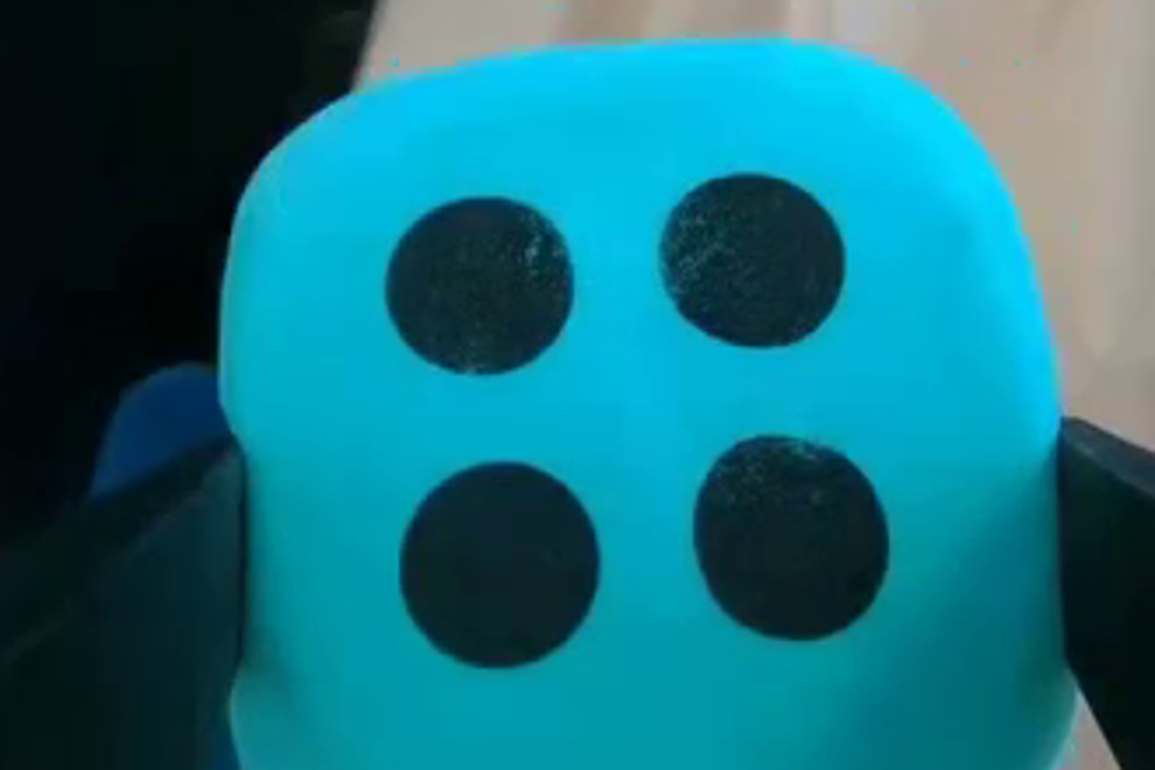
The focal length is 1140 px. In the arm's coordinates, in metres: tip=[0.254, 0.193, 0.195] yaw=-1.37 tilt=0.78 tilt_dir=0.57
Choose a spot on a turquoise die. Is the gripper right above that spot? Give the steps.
Turquoise die: pixel (638, 463)
Going straight down, the gripper lands at: (669, 491)
Error right in the picture ≈ 0.000 m
Error up in the picture ≈ 0.001 m
Picture right, in the arm's axes = (cos(yaw), sin(yaw)) = (cos(-1.37), sin(-1.37)) = (0.199, -0.980)
Picture up, in the arm's axes = (-sin(yaw), cos(yaw)) = (0.980, 0.199)
Move = error right · picture right + error up · picture up = 0.000 · (0.199, -0.980) + 0.001 · (0.980, 0.199) = (0.001, 0.000) m
Target = tip + move = (0.254, 0.193) + (0.001, 0.000) = (0.255, 0.193) m
Distance to move = √(0.001² + 0.000²) = 0.001 m
Lined up (within 0.02 m)? 0.001 < 0.02, so yes
